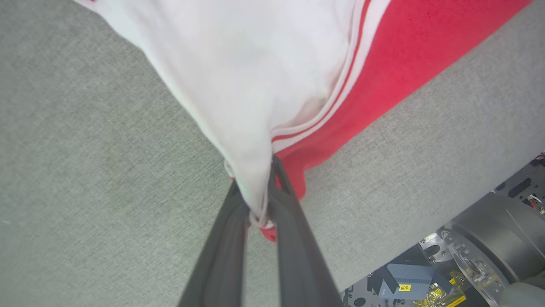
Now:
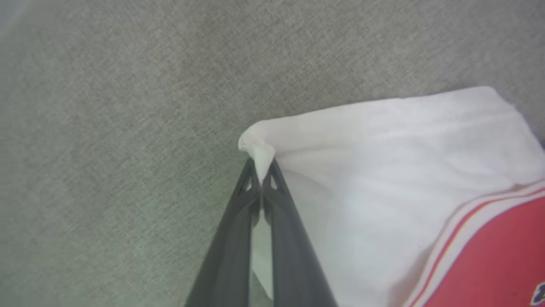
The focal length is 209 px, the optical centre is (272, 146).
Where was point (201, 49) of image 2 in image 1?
out of view
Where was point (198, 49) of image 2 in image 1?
out of view
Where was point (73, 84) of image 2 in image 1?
out of view
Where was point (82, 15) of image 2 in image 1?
out of view
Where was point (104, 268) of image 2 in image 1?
out of view
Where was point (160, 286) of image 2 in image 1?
out of view
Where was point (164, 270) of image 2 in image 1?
out of view
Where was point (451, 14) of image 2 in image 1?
out of view
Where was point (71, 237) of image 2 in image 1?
out of view
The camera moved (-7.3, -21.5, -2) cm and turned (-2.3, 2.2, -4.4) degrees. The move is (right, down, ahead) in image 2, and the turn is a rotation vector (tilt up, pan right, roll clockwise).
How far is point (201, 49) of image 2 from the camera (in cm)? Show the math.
Same point in image 1: out of view, so can't triangulate
Depth ≈ 8.5 cm
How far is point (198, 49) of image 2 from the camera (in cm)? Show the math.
Same point in image 1: out of view, so can't triangulate
Depth ≈ 8.5 cm
